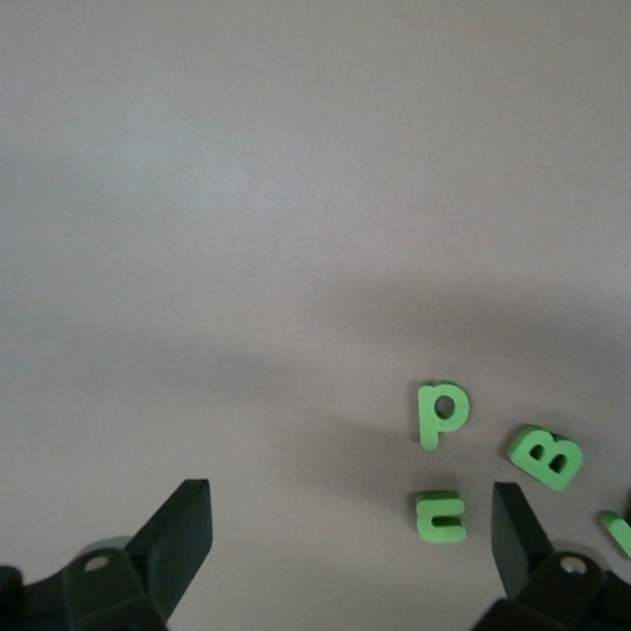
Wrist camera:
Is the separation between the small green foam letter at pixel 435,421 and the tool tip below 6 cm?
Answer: no
